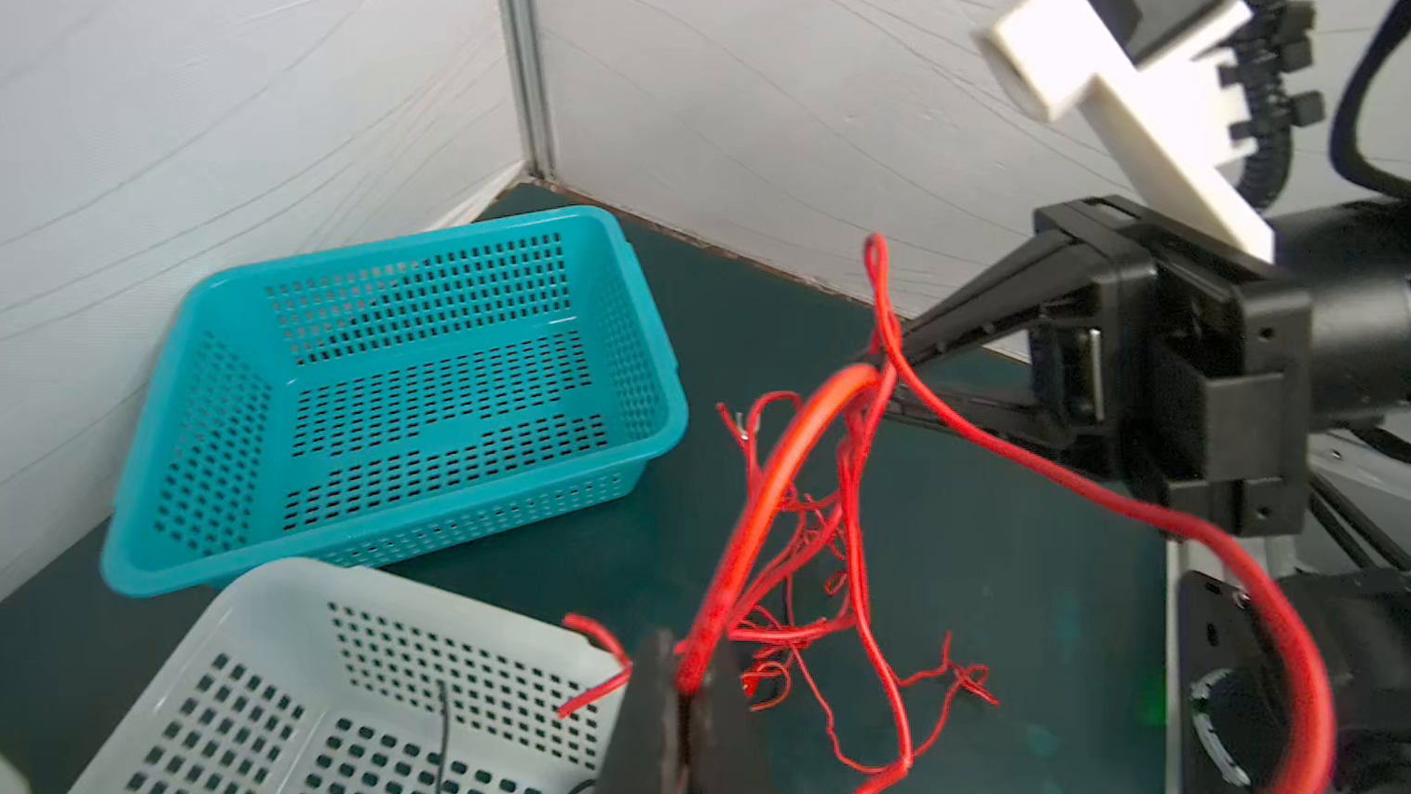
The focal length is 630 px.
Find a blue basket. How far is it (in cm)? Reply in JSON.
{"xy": [408, 395], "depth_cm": 56.6}
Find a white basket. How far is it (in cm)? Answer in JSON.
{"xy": [284, 730], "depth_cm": 37.0}
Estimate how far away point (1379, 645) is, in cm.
30.3
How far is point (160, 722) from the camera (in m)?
0.303
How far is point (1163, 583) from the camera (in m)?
0.459
